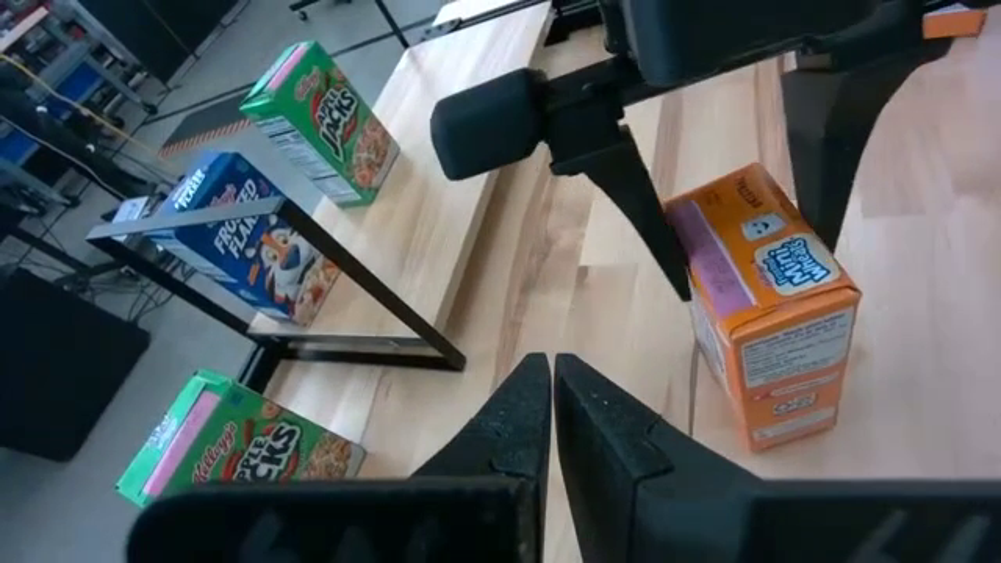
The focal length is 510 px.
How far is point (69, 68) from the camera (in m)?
3.614
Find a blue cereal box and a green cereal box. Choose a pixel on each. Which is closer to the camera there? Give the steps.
Blue cereal box: at (247, 251), depth ≈ 34.9 cm
Green cereal box: at (304, 103), depth ≈ 39.2 cm
Depths: 34.9 < 39.2
Answer: blue cereal box
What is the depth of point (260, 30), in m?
4.371
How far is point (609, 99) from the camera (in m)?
0.165
